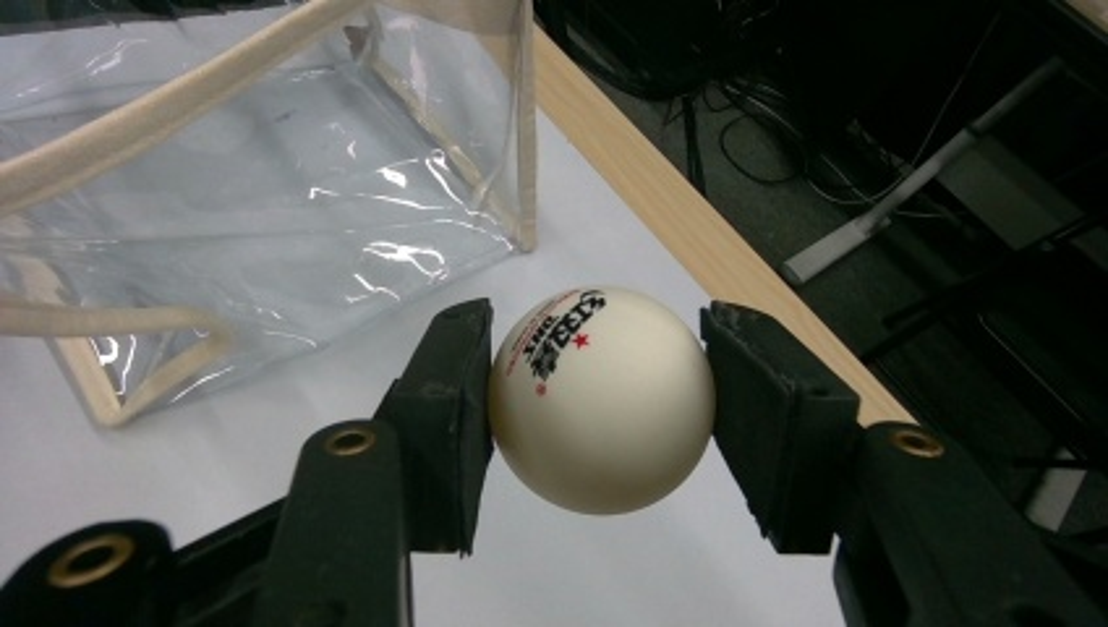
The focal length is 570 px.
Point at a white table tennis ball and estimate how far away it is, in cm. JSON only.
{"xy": [602, 387], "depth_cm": 8.5}
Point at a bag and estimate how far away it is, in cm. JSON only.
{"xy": [291, 184], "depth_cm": 35.1}
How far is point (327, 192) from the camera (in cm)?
35.6
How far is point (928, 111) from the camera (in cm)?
149.0
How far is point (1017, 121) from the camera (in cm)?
125.1
